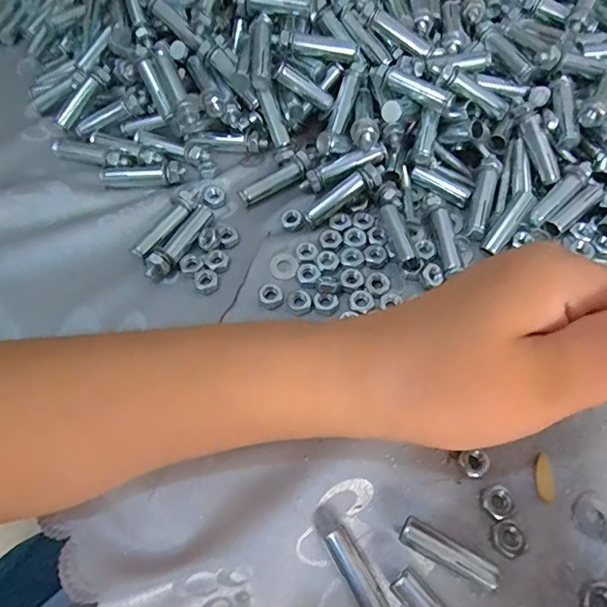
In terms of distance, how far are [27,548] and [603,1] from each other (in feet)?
2.288

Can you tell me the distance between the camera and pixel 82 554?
0.209 m

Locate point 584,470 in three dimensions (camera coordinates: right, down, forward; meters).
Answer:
(0.127, 0.075, 0.211)

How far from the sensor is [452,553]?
188mm

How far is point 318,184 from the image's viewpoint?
29.1cm

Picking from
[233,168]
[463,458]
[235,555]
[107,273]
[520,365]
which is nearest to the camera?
[520,365]

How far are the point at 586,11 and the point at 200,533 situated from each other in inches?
15.23

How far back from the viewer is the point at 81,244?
280mm

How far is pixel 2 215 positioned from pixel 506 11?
36.7 cm

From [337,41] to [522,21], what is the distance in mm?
132

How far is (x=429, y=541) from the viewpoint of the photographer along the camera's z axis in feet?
0.625

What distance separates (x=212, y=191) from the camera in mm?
295

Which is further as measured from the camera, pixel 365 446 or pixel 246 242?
pixel 246 242

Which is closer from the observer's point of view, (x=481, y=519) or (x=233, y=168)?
(x=481, y=519)

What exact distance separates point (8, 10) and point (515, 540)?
544mm

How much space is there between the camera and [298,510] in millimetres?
200

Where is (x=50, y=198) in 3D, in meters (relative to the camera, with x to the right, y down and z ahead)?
(-0.161, -0.067, 0.297)

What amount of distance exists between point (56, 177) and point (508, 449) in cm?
31.7

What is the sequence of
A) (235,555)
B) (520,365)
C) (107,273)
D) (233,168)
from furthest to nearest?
(233,168), (107,273), (235,555), (520,365)

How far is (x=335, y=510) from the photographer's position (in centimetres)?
20.2

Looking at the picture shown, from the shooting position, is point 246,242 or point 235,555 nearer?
point 235,555

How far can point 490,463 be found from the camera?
21.0 centimetres

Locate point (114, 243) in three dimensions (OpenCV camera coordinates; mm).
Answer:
(-112, -36, 277)
